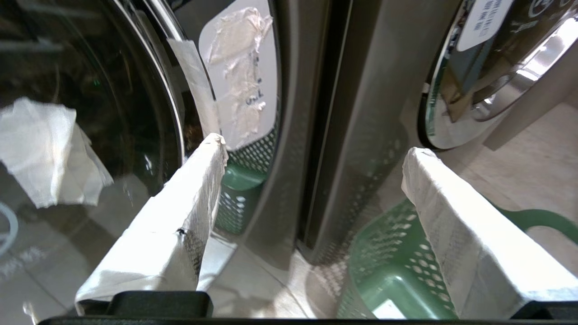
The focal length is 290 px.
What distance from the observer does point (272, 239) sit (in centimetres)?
43.5

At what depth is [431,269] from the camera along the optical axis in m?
0.58

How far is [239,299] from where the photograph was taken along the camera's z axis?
0.49m

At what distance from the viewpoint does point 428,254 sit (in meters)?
0.57

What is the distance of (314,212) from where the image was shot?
475mm

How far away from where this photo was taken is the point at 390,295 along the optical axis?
25.82 inches

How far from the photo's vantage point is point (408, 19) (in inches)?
9.71

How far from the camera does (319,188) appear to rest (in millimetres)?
425
